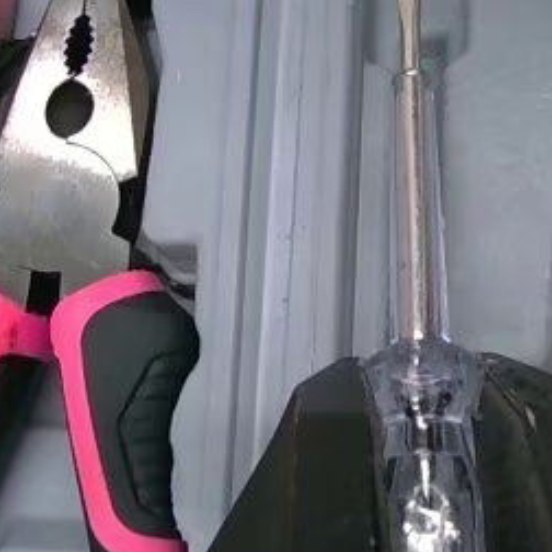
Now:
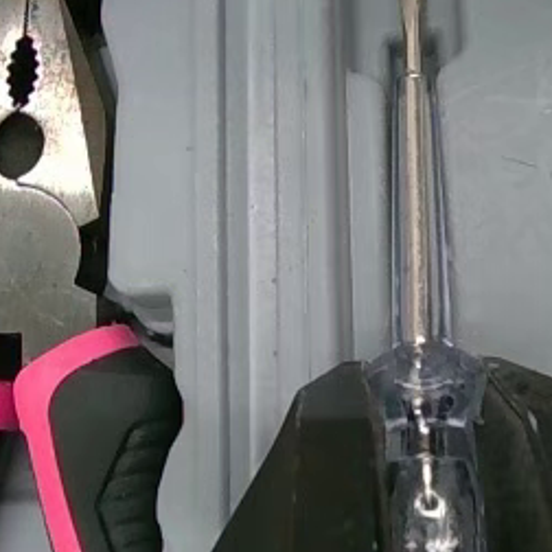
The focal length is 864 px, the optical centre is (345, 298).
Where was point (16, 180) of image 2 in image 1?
[66, 139]
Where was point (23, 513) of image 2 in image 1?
[46, 438]
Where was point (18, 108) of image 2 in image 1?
[72, 77]
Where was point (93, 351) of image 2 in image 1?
[123, 290]
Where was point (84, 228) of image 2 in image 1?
[123, 184]
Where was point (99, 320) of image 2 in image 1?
[131, 265]
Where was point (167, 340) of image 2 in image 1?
[189, 290]
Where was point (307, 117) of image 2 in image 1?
[328, 98]
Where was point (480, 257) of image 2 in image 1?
[471, 228]
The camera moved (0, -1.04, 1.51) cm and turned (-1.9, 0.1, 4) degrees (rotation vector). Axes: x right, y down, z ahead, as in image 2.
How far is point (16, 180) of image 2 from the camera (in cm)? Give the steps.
In image 1: (66, 139)
Lens distortion: small
Without the rotation = (66, 139) rotated by (1.9, -0.1, -4) degrees = (51, 129)
Shift in y = 129 - 180 = -51 px
Pixels from centre = 129 - 298 = -169 px
Depth = (focal length × move down - pixels from centre × move ahead) / shift = (864 × (-1.04) - (-169) × 1.51) / (-51) = (-898.56 - (-255.19)) / (-51) = -643.37 / (-51) = 12.6 cm
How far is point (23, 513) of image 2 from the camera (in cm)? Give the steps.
In image 1: (46, 438)
Lens distortion: small
Without the rotation = (46, 438) rotated by (1.9, -0.1, -4) degrees = (55, 429)
Shift in y = 429 - 513 = -84 px
Pixels from centre = 429 - 298 = 131 px
Depth = (focal length × move down - pixels from centre × move ahead) / shift = (864 × (-1.04) - 131 × 1.51) / (-84) = (-898.56 - 197.81) / (-84) = -1096.37 / (-84) = 13.1 cm
